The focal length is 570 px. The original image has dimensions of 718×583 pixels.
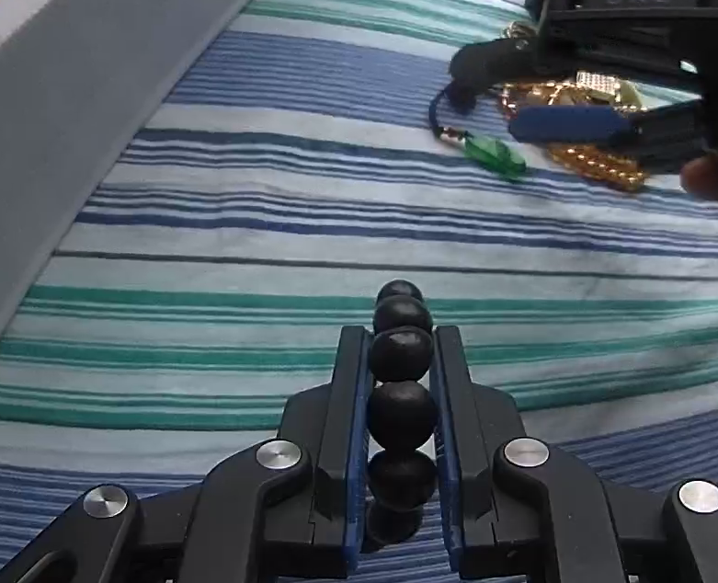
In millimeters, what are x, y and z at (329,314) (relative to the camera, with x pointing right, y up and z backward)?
(-11, -9, -210)

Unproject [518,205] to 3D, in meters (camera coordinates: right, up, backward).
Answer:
(0.076, 0.040, -0.259)

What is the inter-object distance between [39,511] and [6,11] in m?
0.145

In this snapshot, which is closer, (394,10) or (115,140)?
(115,140)

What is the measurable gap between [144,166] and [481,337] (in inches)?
5.94

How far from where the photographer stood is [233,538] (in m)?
0.068

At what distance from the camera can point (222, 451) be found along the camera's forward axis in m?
0.179

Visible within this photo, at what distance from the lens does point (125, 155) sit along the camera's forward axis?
0.211m

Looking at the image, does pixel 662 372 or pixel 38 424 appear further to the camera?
pixel 662 372

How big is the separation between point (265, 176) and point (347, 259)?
0.048 m

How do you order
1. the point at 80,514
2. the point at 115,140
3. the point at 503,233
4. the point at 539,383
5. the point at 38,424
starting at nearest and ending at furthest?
the point at 80,514 → the point at 38,424 → the point at 115,140 → the point at 539,383 → the point at 503,233

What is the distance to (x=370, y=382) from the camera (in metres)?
0.111

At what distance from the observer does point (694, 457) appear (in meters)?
0.226

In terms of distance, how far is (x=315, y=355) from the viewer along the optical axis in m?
0.202

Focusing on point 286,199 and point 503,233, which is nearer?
point 286,199

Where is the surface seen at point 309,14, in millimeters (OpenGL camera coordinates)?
(-28, 147, -277)

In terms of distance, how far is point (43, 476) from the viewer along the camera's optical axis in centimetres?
15.7

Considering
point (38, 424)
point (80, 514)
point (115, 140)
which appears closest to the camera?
point (80, 514)

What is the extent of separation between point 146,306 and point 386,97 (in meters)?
0.153

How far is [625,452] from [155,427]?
18.5 cm

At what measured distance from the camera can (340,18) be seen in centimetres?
28.1

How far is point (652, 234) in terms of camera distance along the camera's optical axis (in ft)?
0.915

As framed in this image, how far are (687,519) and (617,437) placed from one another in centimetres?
17.3
